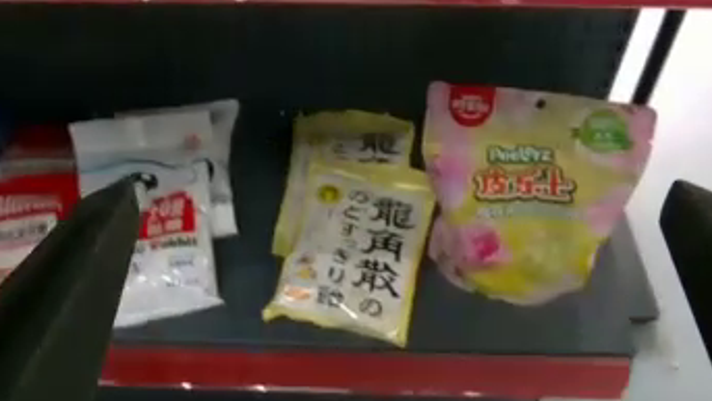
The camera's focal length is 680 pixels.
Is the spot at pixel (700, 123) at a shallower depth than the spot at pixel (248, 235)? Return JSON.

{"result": false}

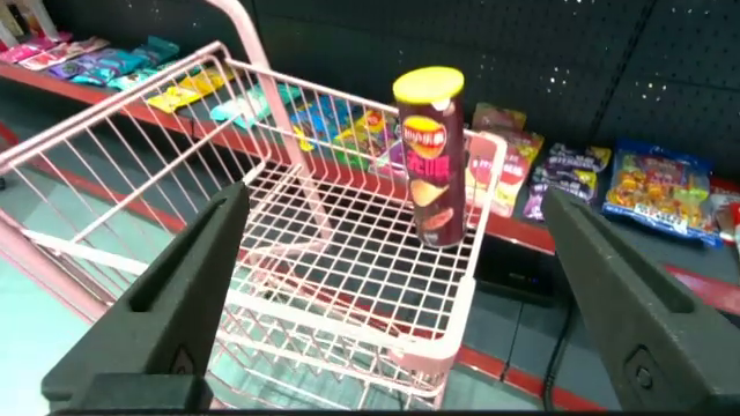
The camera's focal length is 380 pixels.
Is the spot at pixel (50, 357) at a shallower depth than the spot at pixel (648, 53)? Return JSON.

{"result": false}

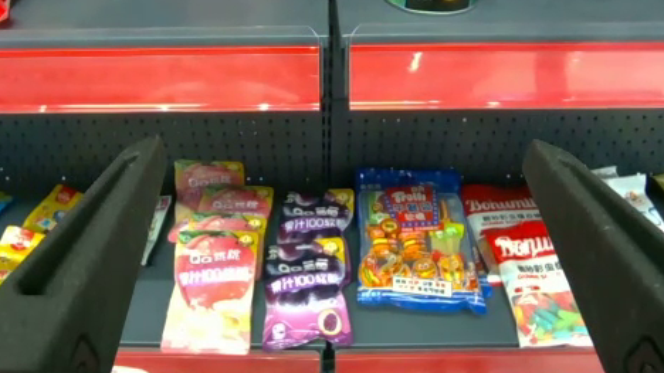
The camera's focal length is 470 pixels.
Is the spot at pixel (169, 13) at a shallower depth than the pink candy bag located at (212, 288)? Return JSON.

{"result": true}

